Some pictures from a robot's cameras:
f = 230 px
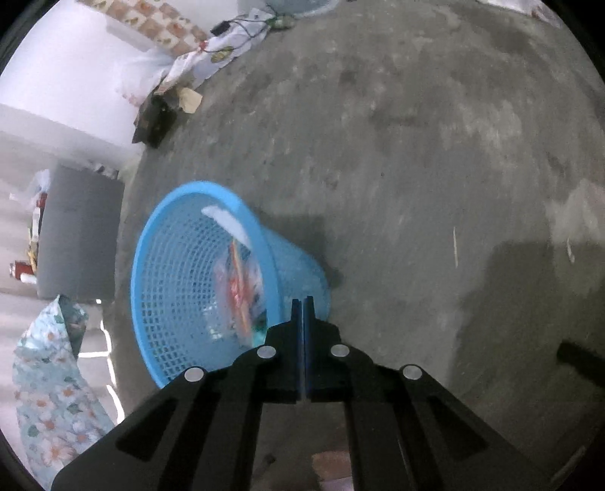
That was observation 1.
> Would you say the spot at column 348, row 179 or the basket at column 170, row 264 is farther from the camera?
the spot at column 348, row 179
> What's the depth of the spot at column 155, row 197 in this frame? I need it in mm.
652mm
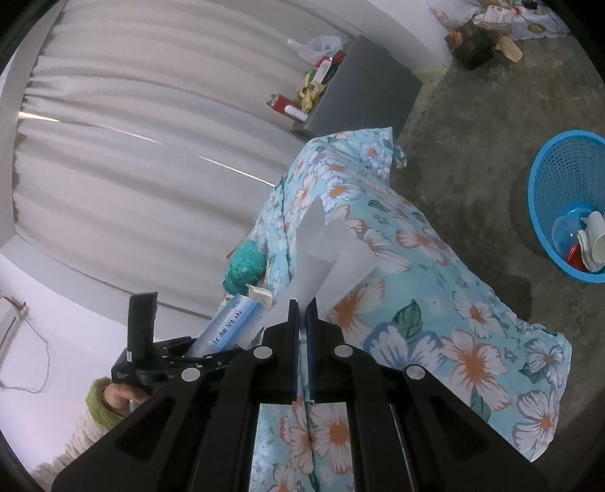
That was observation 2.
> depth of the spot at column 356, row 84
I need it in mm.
761mm
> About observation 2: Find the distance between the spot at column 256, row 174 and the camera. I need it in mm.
1103mm
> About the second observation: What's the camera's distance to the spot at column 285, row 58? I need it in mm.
906mm
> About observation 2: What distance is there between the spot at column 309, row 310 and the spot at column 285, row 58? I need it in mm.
1308mm
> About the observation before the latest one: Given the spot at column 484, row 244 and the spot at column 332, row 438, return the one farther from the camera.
the spot at column 332, row 438
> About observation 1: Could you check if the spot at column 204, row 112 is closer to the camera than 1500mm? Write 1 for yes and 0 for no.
1
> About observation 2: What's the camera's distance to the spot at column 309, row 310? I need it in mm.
113mm
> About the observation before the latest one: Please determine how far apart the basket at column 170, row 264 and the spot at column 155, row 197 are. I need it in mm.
518mm
